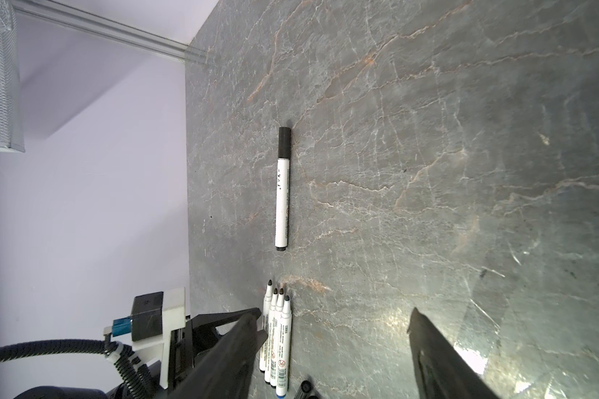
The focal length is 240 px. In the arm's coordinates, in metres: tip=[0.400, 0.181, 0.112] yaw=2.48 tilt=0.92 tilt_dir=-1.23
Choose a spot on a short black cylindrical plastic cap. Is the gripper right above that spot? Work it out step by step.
Short black cylindrical plastic cap: pixel (306, 387)
Going straight down, the gripper lands at: (440, 268)
Offset right in the picture ≈ -0.146 m
Offset up in the picture ≈ -0.158 m
Picture right, in the arm's axes = (cos(yaw), sin(yaw)) = (cos(2.48), sin(2.48)) = (-0.789, 0.614)
Picture up, in the arm's axes = (-sin(yaw), cos(yaw)) = (-0.614, -0.789)
Move = offset right × picture right + offset up × picture up = -0.146 × (-0.789, 0.614) + (-0.158) × (-0.614, -0.789) = (0.212, 0.035) m
Goal = tip + move = (0.400, 0.181) + (0.212, 0.035) = (0.612, 0.216) m
Length of the move = √(0.212² + 0.035²) = 0.215 m
Lined up (within 0.02 m)? 0.215 ≥ 0.02, so no
